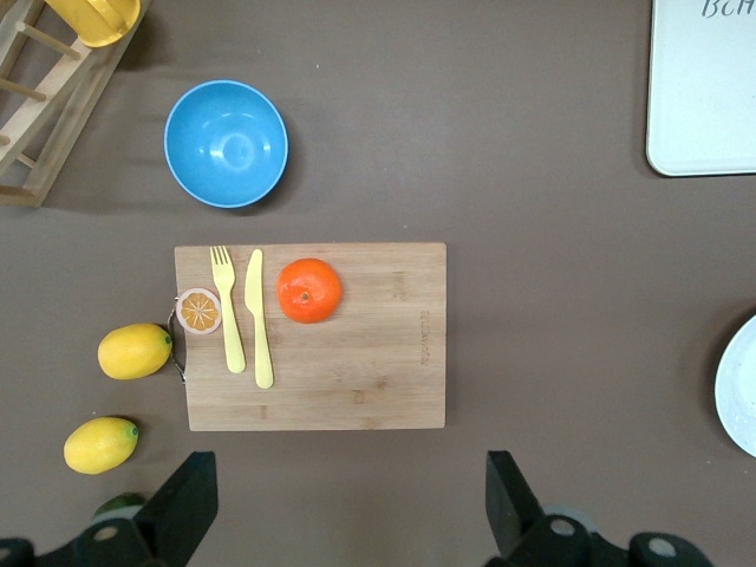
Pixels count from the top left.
What offset, measured in the gripper's frame, separates the fingertips from the orange at pixel <308, 286>, in cm?
Answer:
left by 7.1 centimetres, up by 3.4 centimetres, forward by 34.9 centimetres
Along the approach vector, what's the offset from the TCP to the cutting board at pixel <366, 369>, in cm?
Answer:
40.7 centimetres
